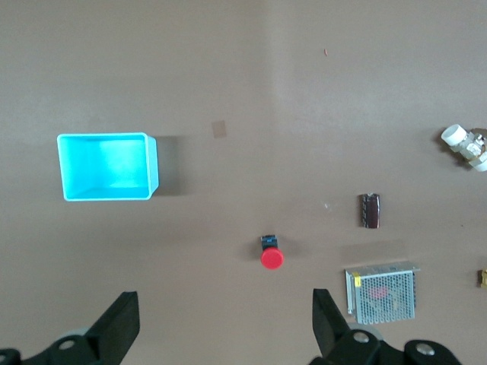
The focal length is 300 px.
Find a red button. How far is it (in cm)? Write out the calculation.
Position in the image: (272, 256)
Edges: (264, 266), (280, 250)
Size in the image = √((280 − 264)² + (266 − 250)²) = 23 px
Real size ≈ 3.9 cm
Depth = focal length × real size ÷ size in the image = 300 × 3.9 ÷ 23 = 50.9 cm
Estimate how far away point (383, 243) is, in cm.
57.3
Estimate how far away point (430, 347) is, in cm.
9.5
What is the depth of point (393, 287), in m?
0.551
